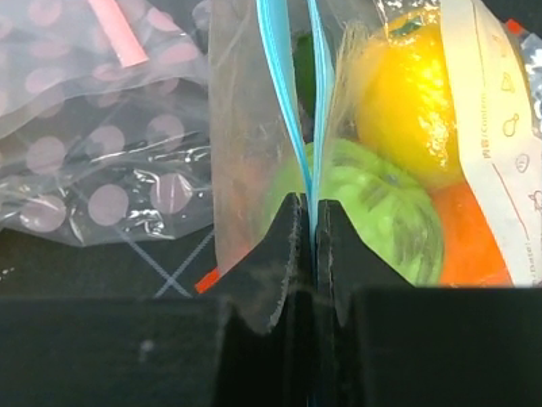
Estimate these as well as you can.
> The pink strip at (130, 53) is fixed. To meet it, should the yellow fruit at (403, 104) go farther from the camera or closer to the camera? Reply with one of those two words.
farther
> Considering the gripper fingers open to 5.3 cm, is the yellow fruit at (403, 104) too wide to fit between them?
no
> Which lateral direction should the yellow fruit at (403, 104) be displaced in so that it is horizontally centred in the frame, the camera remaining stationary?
left
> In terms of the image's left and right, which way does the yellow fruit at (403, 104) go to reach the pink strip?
left
